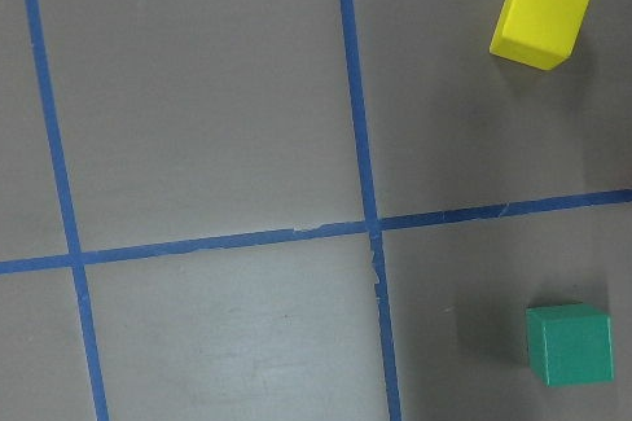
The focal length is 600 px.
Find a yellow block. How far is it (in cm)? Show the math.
Location: (543, 11)
Endpoints: (503, 7), (577, 30)
Span in the image = sqrt((577 - 503)^2 + (30 - 7)^2) = 77 px
Real span ≈ 5.2 cm
Depth = focal length * real span / span in the image = 600 * 5.2 / 77 = 40.5 cm
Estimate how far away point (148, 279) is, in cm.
47.8
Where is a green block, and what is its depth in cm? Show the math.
Location: (569, 337)
Endpoints: (528, 348), (610, 341)
Span in the image = sqrt((610 - 528)^2 + (348 - 341)^2) = 82 px
Real span ≈ 5.9 cm
Depth = focal length * real span / span in the image = 600 * 5.9 / 82 = 43.2 cm
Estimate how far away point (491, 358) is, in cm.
48.1
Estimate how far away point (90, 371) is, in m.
0.49
